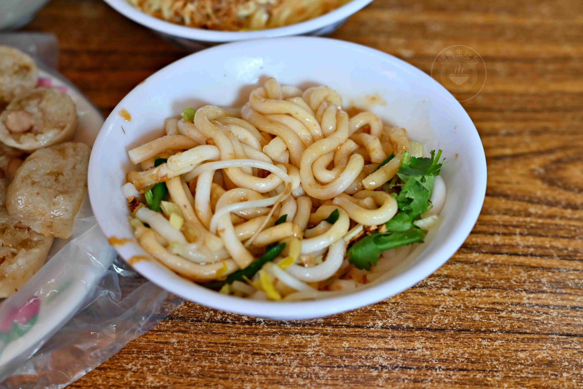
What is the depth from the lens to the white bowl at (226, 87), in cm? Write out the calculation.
Edges: (89, 177), (487, 177)
Real size across the line of sight ~ 16.5 cm
Size in the image = 487 - 89 = 398 px
Focal length ~ 1210 px
Depth = focal length * real size / size in the image = 1210 * 16.5 / 398 = 50.2 cm
